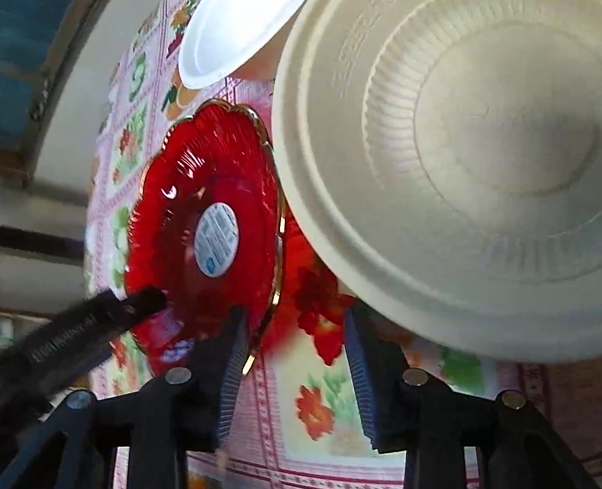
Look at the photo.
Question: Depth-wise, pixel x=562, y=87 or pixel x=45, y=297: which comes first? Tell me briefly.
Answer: Pixel x=562, y=87 is closest.

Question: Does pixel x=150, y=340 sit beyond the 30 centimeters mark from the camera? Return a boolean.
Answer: False

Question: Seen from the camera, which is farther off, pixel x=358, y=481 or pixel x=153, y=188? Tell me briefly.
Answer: I'd go with pixel x=153, y=188.

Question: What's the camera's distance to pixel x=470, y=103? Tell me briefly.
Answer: I'd estimate 10 centimeters.

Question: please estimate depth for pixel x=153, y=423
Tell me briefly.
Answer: I'd say 6 centimeters.

